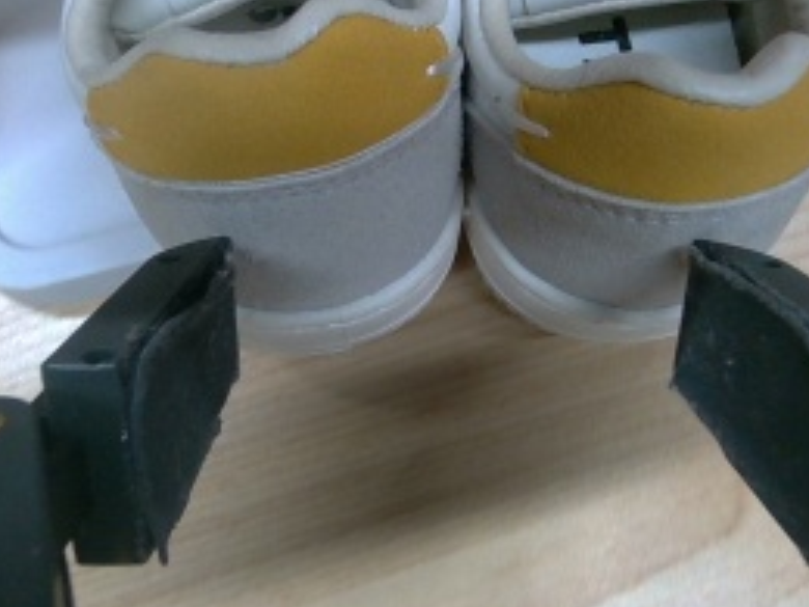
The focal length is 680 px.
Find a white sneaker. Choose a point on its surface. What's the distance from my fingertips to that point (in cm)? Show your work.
Where the fingertips would meet: pixel (450, 288), depth ≈ 11.4 cm
White sneaker: pixel (340, 150), depth ≈ 8.6 cm
Ahead = object depth − fingertip depth = 8.6 − 11.4 = -2.8 cm
Right of the fingertips ≈ -1.6 cm
Down from the fingertips ≈ -1.9 cm
Distance = √(ahead² + right² + down²) = √((-2.8)² + (-1.6)² + (-1.9)²) = 3.7 cm
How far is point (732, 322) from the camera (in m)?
0.084
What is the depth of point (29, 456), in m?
0.059
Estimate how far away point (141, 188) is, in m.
0.094
